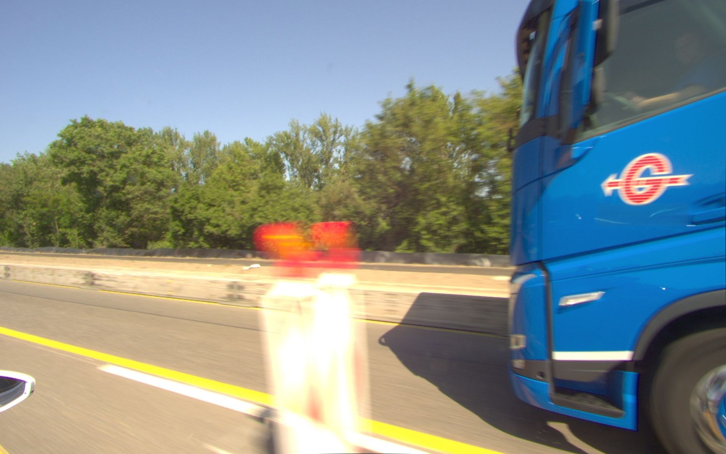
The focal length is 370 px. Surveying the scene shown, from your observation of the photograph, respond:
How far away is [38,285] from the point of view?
472 inches

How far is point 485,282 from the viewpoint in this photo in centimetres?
1019

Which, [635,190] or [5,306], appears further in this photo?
[5,306]

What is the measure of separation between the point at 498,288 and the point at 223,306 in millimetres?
6712

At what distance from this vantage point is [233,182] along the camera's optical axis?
27.6m

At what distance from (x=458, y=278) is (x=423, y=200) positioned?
21.4 feet

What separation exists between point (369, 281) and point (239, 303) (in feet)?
14.5

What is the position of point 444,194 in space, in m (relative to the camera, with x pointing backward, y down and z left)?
(-17.15, -1.77, -3.75)

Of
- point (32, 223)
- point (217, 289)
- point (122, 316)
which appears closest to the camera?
point (122, 316)

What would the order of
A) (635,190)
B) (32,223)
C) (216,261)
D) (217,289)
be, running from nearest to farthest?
(635,190) < (217,289) < (216,261) < (32,223)

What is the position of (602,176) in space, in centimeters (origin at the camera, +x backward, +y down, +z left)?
(-232, -34, -150)

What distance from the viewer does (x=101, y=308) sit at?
791cm

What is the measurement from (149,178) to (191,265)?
1665 centimetres

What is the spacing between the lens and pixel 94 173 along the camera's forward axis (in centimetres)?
3096

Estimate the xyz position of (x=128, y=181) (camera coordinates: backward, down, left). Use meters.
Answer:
(-29.02, -3.96, 18.39)

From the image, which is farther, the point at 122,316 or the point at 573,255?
the point at 122,316

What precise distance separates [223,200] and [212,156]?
46194 mm

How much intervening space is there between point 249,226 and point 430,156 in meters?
10.8

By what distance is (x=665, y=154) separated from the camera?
2.15 meters

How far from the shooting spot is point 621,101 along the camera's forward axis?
228 cm

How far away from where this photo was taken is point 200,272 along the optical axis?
48.8 ft

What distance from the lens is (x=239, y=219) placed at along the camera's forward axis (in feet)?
77.4

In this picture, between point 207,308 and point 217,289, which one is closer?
point 207,308
